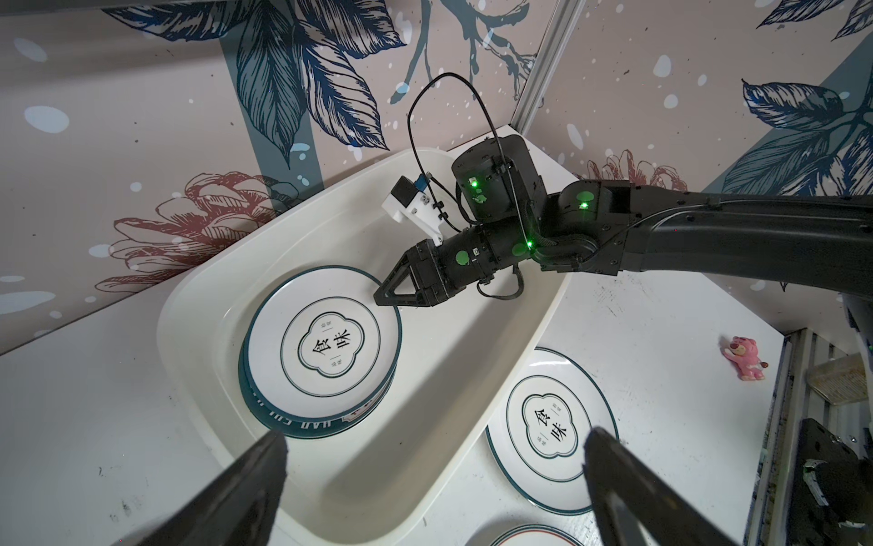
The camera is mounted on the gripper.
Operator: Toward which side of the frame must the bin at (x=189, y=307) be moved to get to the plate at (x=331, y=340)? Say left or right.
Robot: Right
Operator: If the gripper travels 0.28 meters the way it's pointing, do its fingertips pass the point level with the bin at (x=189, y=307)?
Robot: Yes
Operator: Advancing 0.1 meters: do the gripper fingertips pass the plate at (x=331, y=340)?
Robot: No
